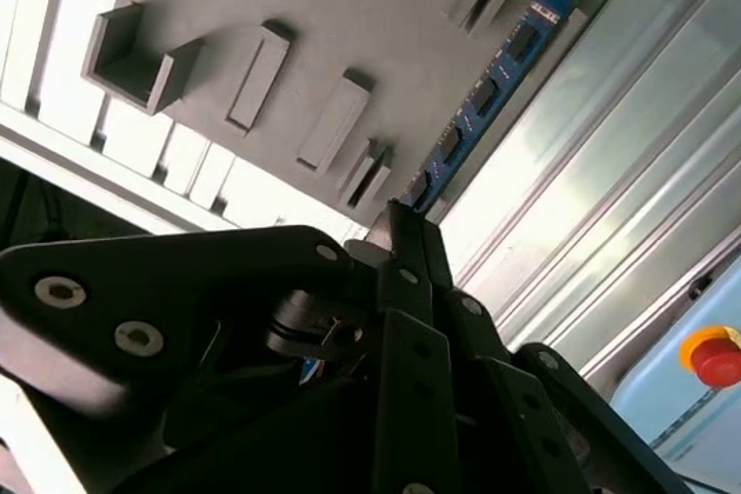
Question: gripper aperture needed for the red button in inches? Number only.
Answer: 1.2

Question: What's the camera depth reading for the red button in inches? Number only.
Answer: 12.3

